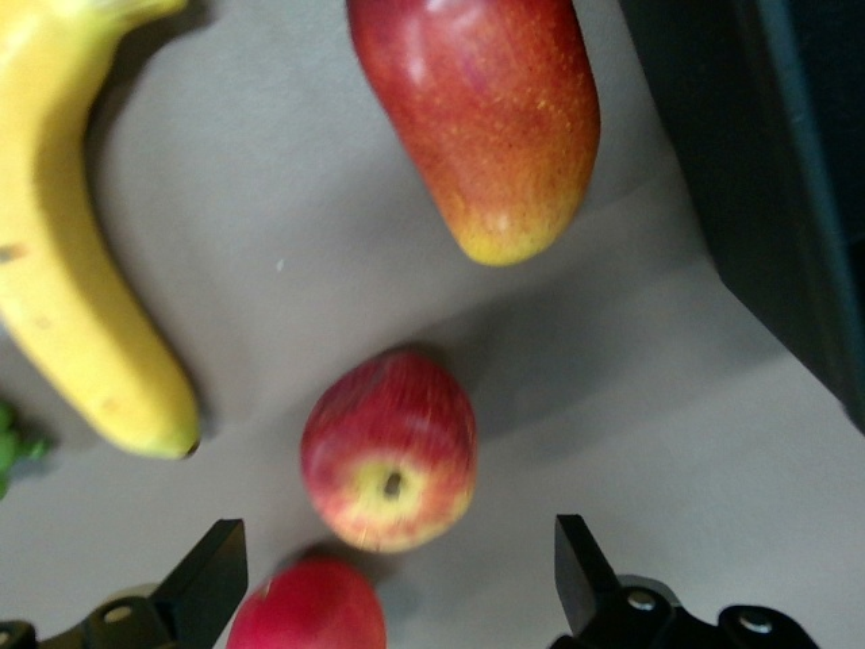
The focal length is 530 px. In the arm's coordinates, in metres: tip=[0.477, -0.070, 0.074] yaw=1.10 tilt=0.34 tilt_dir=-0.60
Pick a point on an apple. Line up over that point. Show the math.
Apple: pixel (389, 450)
Where the gripper would land: (410, 479)
Error right in the image ≈ -0.007 m
Error up in the image ≈ 0.011 m
Image right, in the arm's axes = (cos(yaw), sin(yaw)) = (cos(1.10), sin(1.10)) = (0.454, 0.891)
Image up, in the arm's axes = (-sin(yaw), cos(yaw)) = (-0.891, 0.454)
Move = error right × image right + error up × image up = -0.007 × (0.454, 0.891) + 0.011 × (-0.891, 0.454) = (-0.013, -0.001) m
Goal = tip + move = (0.477, -0.070) + (-0.013, -0.001) = (0.464, -0.071) m
Length of the move = √((-0.013)² + (-0.001)²) = 0.013 m
Lined up already (within 0.02 m)? 0.013 < 0.02, so yes
